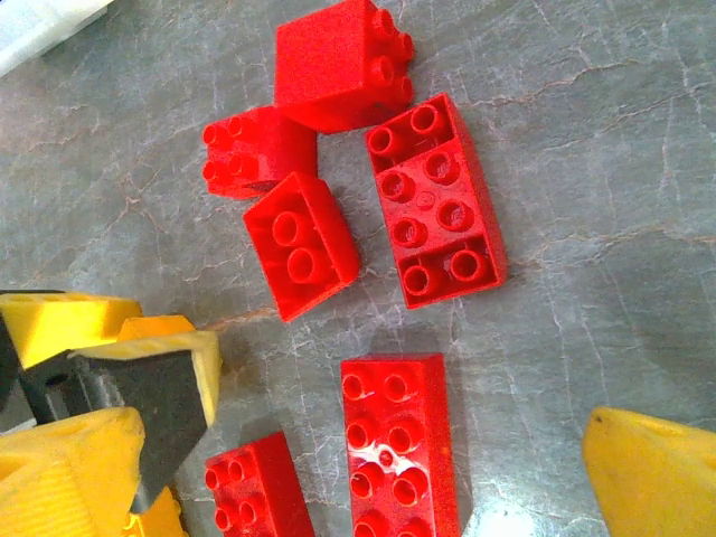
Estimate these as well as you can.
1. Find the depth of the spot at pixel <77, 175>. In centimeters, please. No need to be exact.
Approximately 30 centimeters.
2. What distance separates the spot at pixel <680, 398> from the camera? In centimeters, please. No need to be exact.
Approximately 12 centimeters.
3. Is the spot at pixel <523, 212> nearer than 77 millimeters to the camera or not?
No.
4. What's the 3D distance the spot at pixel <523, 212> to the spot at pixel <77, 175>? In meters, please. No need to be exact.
Approximately 0.29 meters.
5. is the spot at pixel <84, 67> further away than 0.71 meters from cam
No.
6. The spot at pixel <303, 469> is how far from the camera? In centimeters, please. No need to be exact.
Approximately 18 centimeters.
